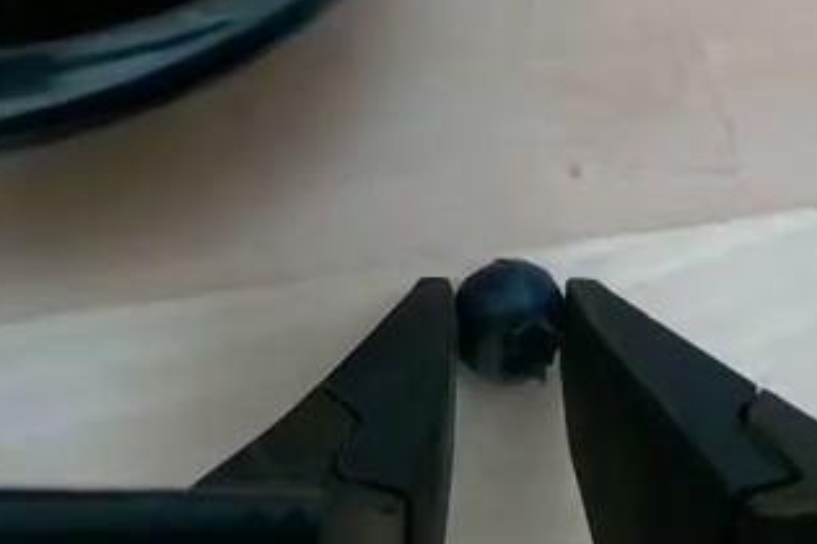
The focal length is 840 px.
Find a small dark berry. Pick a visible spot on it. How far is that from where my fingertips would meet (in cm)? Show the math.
Where the fingertips would meet: pixel (485, 318), depth: about 11.0 cm
Small dark berry: pixel (507, 319), depth: about 10.0 cm
Ahead = object depth - fingertip depth = 10.0 - 11.0 = -1.0 cm
Right of the fingertips: about 0.2 cm
Down from the fingertips: about -0.1 cm
Total distance = sqrt(ahead^2 + right^2 + down^2) = sqrt((-1.0)^2 + 0.2^2 + (-0.1)^2) = 1.0 cm
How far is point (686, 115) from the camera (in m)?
0.121
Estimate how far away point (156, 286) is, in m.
0.102
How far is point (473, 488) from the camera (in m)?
0.102
